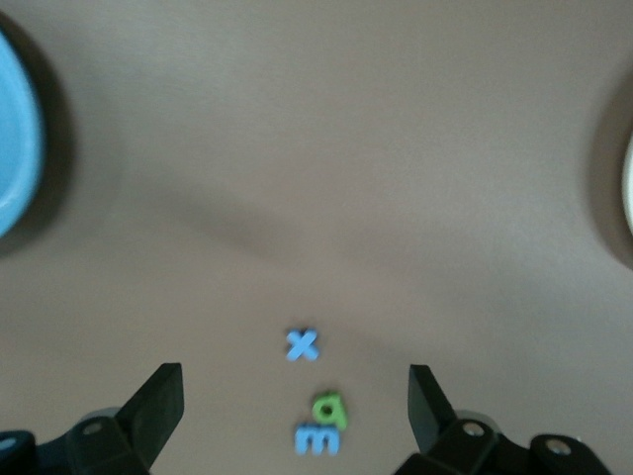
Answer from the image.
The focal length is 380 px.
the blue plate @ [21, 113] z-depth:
26.2 centimetres
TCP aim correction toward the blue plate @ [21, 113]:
left by 19.5 centimetres / up by 14.1 centimetres
